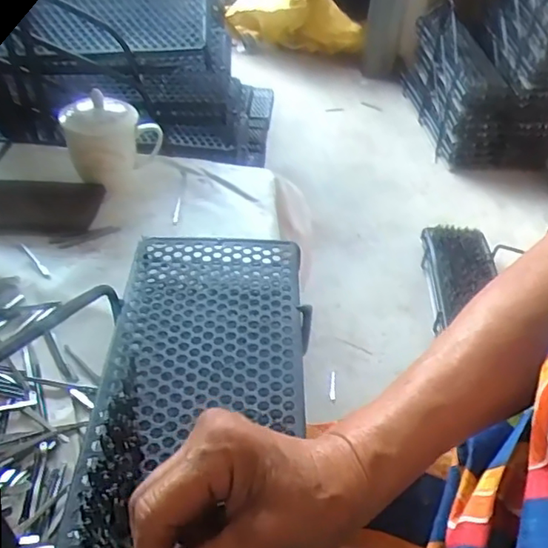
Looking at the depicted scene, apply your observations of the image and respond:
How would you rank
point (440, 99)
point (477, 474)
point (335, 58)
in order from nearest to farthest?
point (477, 474), point (440, 99), point (335, 58)

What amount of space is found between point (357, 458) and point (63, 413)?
11.31 inches

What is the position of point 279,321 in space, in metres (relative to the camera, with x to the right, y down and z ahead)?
(0.004, 0.038, 0.468)

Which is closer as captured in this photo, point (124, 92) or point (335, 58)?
point (124, 92)

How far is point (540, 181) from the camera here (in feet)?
6.104

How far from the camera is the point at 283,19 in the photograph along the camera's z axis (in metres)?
2.555

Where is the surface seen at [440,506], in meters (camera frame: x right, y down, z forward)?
(0.114, 0.159, 0.396)

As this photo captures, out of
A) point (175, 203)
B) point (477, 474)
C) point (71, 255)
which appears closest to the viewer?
point (477, 474)

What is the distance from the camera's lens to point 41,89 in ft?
2.561

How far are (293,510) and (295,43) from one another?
8.830ft

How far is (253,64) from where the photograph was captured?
2.693 meters

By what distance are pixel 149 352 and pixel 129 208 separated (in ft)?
0.958

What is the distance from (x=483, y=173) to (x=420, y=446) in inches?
68.31

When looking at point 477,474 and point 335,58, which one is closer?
point 477,474

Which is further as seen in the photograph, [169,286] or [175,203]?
[175,203]

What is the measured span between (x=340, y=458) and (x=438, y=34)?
7.094ft

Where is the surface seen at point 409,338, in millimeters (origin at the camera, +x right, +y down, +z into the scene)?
(309, 148, 1330)

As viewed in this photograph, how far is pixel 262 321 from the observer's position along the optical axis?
18.41 inches

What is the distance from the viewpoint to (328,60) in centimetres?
262.1

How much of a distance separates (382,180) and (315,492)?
5.707 feet

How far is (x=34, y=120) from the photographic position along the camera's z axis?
2.666 ft

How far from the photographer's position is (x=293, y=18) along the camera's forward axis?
254.0 cm

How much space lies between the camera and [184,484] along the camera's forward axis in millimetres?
253
